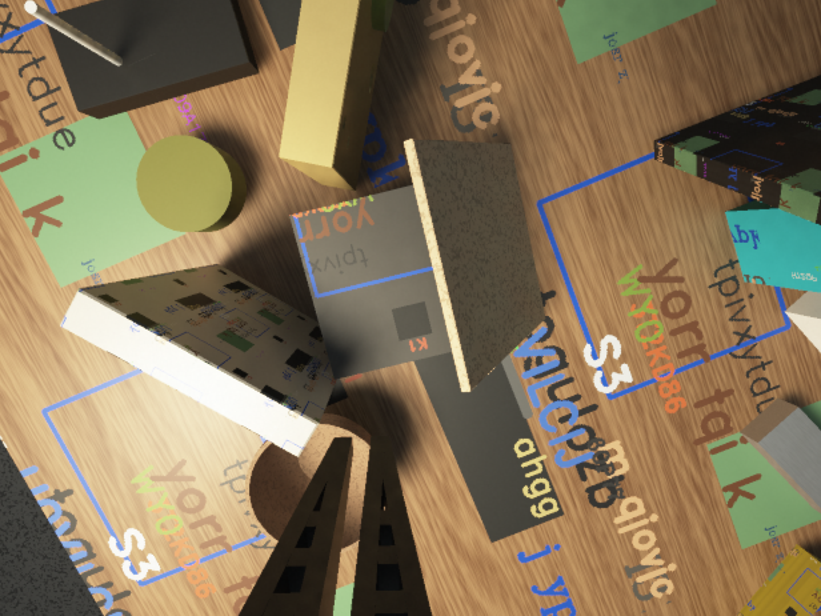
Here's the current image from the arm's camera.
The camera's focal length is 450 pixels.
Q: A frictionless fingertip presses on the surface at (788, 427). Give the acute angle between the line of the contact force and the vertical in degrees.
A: 1°
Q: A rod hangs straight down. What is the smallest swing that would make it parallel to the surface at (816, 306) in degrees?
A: 0°
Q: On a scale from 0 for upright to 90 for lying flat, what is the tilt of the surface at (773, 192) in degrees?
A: 0°
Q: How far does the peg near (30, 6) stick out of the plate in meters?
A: 0.060 metres
